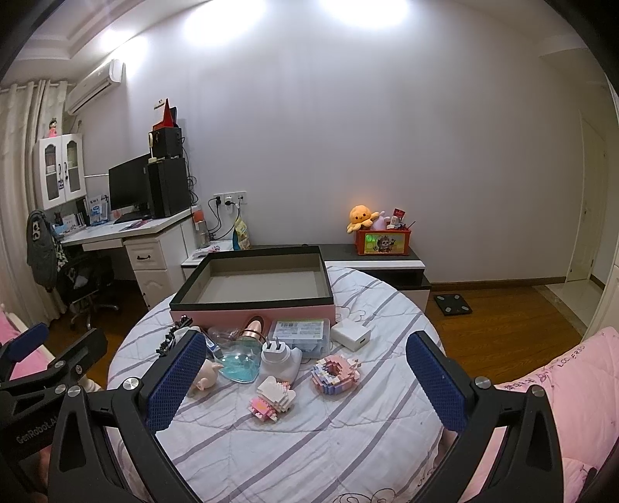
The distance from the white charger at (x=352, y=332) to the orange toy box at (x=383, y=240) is 1.141 metres.
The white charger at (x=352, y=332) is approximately 0.056 metres in width.
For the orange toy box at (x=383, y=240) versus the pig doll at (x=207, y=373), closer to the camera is the pig doll.
